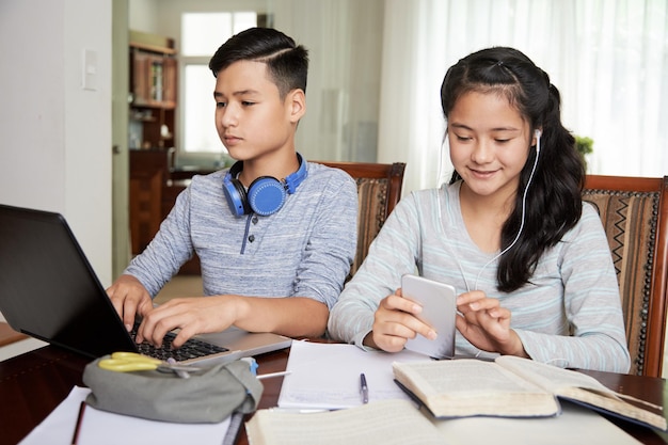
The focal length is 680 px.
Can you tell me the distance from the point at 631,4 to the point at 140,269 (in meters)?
3.06

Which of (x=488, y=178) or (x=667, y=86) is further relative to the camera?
(x=667, y=86)

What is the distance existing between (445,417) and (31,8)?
2.03 metres

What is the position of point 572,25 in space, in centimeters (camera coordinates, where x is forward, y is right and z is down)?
(354, 124, -102)

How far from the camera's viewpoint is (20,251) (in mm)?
863

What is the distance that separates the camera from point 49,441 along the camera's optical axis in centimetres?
63

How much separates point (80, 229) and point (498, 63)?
160 cm

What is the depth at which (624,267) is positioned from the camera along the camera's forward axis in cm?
129

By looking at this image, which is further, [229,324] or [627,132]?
[627,132]

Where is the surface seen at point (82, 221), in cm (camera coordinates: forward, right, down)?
(228, -84, 0)

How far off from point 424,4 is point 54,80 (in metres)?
2.25

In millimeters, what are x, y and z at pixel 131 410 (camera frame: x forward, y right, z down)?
(674, -200, 186)

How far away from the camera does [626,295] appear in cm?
128

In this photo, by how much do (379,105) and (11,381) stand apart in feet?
11.0

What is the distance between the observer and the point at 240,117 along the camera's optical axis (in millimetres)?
1322

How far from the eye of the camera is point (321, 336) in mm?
1232

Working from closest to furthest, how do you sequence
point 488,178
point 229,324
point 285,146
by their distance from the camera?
point 229,324, point 488,178, point 285,146

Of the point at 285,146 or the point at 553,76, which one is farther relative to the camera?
the point at 553,76

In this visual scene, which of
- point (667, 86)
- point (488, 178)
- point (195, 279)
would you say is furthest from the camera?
point (195, 279)

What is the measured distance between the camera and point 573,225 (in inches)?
47.4

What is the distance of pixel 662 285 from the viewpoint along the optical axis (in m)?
1.25

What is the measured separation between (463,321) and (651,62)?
3011 mm

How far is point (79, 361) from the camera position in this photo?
35.8 inches
